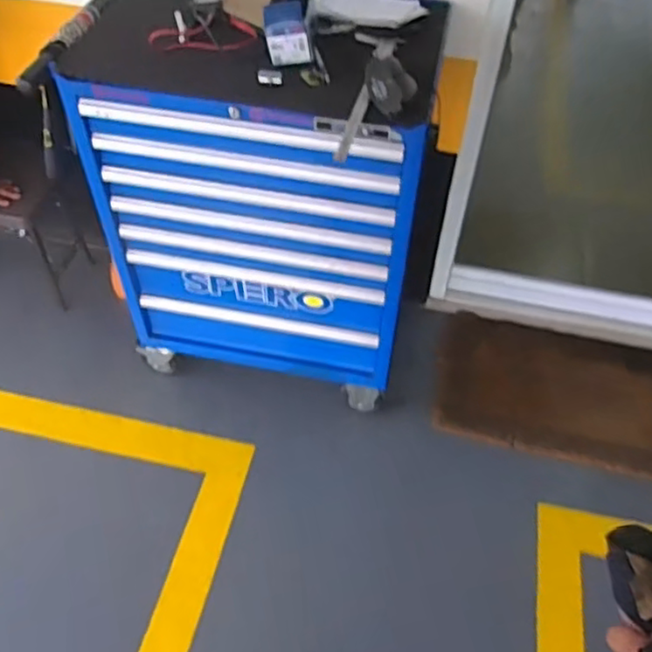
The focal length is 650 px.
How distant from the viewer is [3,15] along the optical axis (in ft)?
5.022

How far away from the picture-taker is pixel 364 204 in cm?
121.0

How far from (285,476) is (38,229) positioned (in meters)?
0.971

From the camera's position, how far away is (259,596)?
1.491 metres

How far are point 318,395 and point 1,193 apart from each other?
97.3cm

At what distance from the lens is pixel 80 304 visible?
199.6 cm

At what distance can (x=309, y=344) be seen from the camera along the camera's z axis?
1.595 m

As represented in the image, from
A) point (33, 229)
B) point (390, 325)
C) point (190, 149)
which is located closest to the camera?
point (190, 149)

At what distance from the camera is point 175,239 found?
4.640 feet

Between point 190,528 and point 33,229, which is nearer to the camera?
point 190,528

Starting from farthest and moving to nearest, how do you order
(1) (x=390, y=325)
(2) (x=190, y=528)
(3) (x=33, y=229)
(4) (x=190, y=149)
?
(3) (x=33, y=229), (2) (x=190, y=528), (1) (x=390, y=325), (4) (x=190, y=149)

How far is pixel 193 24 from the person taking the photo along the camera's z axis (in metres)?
1.177

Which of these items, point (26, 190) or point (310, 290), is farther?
point (26, 190)

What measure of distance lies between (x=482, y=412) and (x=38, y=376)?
4.542 ft

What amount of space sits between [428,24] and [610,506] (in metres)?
1.232

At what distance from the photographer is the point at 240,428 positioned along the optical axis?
1.777 m

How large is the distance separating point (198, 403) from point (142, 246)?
0.526 m

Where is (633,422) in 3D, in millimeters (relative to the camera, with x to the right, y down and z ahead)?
(797, 250, 1675)

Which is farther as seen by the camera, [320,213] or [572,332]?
[572,332]

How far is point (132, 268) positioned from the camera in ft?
4.829

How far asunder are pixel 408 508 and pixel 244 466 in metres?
0.422

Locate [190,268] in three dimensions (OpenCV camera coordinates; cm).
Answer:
(-30.7, -13.0, 146.1)

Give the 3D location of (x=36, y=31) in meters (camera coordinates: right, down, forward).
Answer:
(-0.697, -0.708, 1.546)
